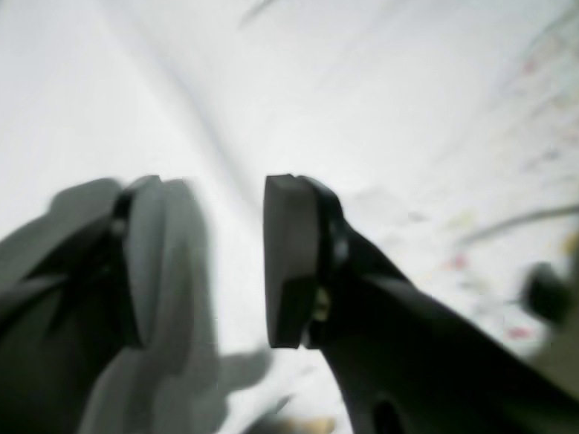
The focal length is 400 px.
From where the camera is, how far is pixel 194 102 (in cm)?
17.5

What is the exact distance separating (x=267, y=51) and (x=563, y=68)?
0.730ft

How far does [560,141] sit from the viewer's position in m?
0.296

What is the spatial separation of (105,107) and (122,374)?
0.107 metres

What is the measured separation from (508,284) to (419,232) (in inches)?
2.89

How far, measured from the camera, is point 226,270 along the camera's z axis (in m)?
0.174

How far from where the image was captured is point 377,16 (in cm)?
23.3

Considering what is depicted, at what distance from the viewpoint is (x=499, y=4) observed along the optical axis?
284mm

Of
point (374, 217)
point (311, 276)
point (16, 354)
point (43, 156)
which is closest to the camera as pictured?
point (16, 354)

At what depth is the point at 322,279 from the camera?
0.086 meters

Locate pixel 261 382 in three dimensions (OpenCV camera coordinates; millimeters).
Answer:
(-13, 73, 177)

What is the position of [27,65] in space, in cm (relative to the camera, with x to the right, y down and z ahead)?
(-10.0, -5.8, 14.2)

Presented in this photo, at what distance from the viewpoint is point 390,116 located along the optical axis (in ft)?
0.753

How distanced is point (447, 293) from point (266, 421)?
12.2 centimetres

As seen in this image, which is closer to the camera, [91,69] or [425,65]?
[91,69]

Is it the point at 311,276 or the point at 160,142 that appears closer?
the point at 311,276

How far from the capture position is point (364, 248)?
0.091m

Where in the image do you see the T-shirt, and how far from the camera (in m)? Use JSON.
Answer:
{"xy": [218, 73], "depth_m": 0.182}
